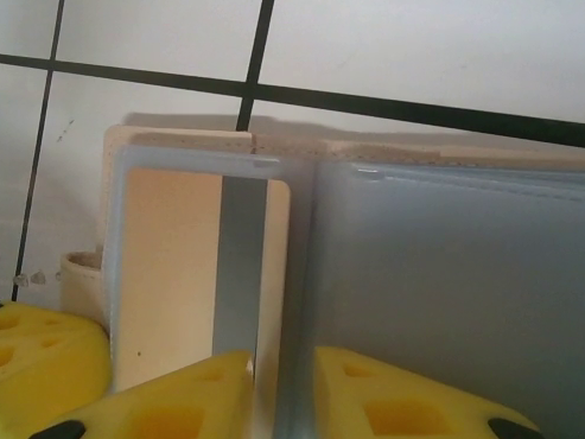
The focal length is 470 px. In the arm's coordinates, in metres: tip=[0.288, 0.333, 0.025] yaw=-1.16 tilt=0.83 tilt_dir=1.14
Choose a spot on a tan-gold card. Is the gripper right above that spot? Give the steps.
Tan-gold card: at (170, 267)
Spot straight below the gripper: (298, 367)
Offset right in the image ~ -0.035 m
Offset up in the image ~ 0.021 m
Image right, in the arm's axes = (cos(yaw), sin(yaw)) = (cos(-1.16), sin(-1.16)) = (0.399, -0.917)
Image up, in the arm's axes = (-sin(yaw), cos(yaw)) = (0.917, 0.399)
Move = offset right * image right + offset up * image up = -0.035 * (0.399, -0.917) + 0.021 * (0.917, 0.399) = (0.005, 0.040) m
New position = tip + move = (0.288, 0.333) + (0.005, 0.040) = (0.293, 0.373) m
Distance to move = sqrt(0.005**2 + 0.040**2) = 0.040 m
Lined up (within 0.02 m)? 0.040 >= 0.02, so no
